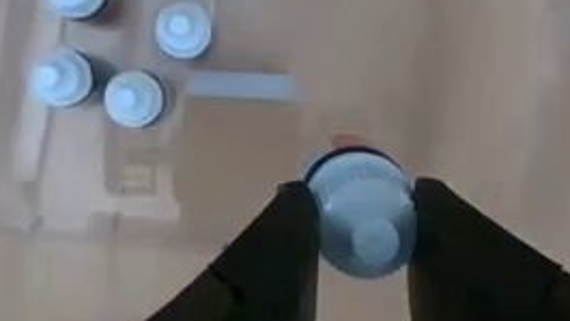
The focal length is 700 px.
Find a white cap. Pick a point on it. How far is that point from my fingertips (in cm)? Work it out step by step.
Where the fingertips would meet: pixel (368, 216), depth ≈ 11.0 cm
White cap: pixel (362, 229), depth ≈ 9.6 cm
Ahead = object depth − fingertip depth = 9.6 − 11.0 = -1.4 cm
Right of the fingertips ≈ -0.2 cm
Down from the fingertips ≈ 0.0 cm
Straight-line distance = √(ahead² + right² + down²) = √((-1.4)² + (-0.2)² + 0.0²) = 1.4 cm
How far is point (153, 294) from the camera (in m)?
0.259
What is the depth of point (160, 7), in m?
0.260
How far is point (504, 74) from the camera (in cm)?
27.5
